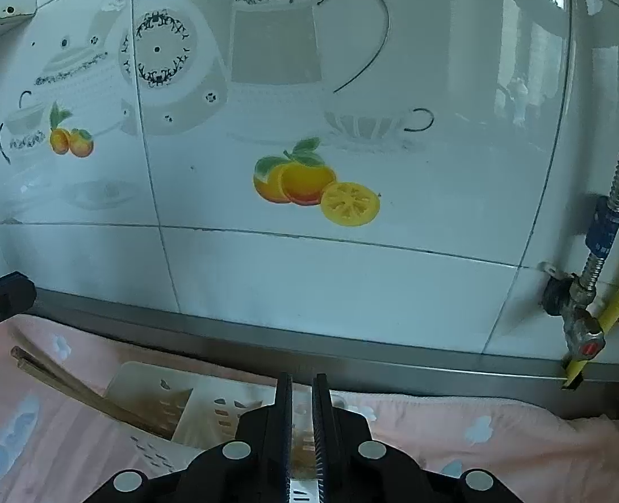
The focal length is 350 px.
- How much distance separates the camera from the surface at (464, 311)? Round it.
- It's 30 cm away.
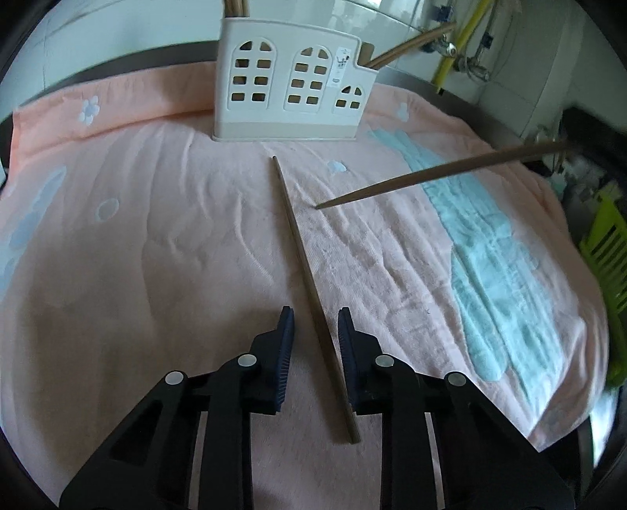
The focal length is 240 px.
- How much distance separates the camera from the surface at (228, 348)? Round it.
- It's 11 cm away.
